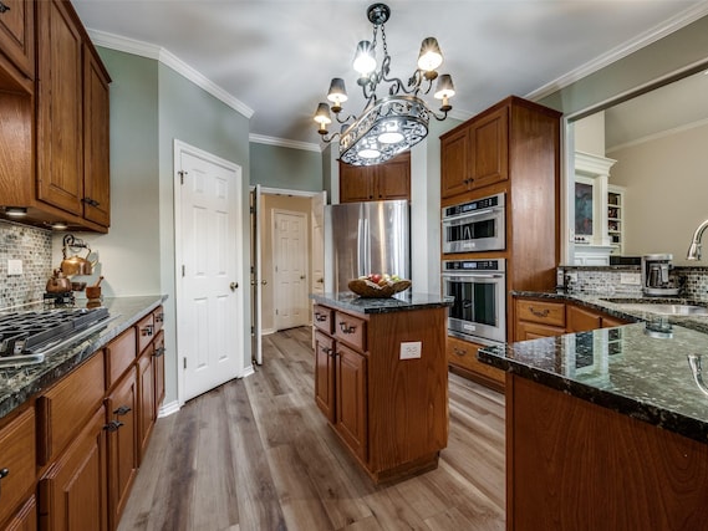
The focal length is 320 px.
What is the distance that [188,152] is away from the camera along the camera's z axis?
2702 mm

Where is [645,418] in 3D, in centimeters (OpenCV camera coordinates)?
(44, 23, 46)

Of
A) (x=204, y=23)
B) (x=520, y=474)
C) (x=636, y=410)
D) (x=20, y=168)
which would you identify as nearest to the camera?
(x=636, y=410)

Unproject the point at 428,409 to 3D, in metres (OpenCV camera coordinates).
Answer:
(0.41, 0.79, 1.73)

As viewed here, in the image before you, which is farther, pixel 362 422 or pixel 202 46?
pixel 202 46

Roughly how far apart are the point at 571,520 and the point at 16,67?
221cm

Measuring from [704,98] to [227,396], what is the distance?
18.4 ft

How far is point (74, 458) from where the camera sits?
92 centimetres

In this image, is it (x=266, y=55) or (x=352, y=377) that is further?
(x=266, y=55)

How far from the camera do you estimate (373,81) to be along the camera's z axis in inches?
93.8

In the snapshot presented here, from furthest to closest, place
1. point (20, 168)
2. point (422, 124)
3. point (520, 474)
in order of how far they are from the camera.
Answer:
point (422, 124) → point (20, 168) → point (520, 474)

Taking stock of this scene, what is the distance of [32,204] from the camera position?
139 centimetres

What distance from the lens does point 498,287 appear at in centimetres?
266

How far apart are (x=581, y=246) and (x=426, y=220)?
1.97 meters

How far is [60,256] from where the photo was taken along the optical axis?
7.31 feet

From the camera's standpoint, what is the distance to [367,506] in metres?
1.49

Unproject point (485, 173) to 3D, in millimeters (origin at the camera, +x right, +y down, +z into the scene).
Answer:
(1172, -814, 2768)

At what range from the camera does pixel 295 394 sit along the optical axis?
280 centimetres

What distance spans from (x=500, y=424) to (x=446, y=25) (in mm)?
2776

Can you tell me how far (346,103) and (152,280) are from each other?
242 centimetres

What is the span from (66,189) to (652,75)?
378cm

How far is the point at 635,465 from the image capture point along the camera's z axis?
1.66 feet

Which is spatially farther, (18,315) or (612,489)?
(18,315)
